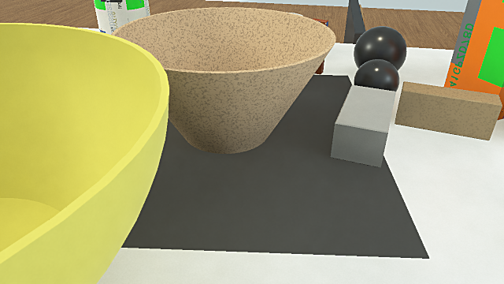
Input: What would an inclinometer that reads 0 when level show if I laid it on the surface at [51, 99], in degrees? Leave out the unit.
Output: 60
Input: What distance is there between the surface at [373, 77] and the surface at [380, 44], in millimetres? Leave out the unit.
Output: 66
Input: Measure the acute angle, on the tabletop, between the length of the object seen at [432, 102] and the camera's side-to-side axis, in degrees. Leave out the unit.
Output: 22
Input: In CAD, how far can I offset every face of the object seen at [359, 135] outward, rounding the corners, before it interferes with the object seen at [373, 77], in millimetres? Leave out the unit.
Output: 20
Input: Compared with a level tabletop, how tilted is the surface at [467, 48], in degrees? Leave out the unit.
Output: 90
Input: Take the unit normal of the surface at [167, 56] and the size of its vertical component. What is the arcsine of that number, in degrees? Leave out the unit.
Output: 29
